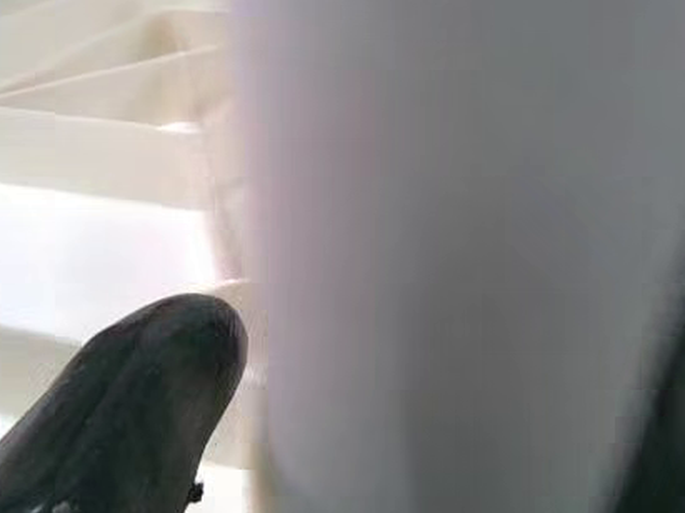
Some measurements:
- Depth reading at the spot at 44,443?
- Estimated at 6.3 cm.
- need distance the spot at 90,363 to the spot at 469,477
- I get 4.1 cm.
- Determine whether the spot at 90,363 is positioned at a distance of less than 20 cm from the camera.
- yes
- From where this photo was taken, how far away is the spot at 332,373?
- I'd estimate 7.1 cm.
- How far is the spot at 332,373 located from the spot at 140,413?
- Around 2.0 cm, point to point.
